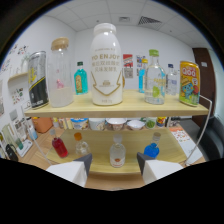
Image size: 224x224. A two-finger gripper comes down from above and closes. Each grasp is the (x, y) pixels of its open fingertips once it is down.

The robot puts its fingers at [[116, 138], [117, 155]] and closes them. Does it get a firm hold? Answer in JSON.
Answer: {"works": true}

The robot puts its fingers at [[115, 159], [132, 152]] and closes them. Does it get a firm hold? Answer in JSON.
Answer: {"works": false, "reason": "misses"}

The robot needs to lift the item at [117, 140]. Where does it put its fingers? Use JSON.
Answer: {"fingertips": [[110, 147], [125, 144]]}

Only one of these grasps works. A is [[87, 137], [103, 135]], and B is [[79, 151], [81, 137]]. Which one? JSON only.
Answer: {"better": "B", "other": "misses"}

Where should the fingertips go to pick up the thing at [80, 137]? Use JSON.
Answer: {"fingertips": [[69, 144], [91, 142]]}

